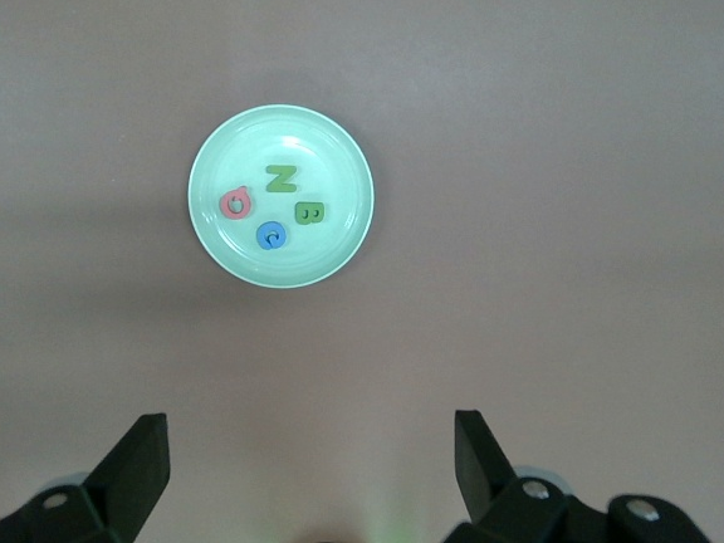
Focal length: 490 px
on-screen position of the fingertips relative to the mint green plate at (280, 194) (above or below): below
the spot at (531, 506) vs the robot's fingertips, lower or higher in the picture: lower
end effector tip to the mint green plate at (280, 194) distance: 400 mm
